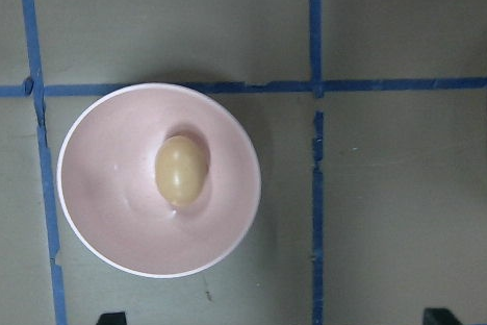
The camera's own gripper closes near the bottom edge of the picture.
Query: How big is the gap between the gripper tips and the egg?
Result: about 240mm
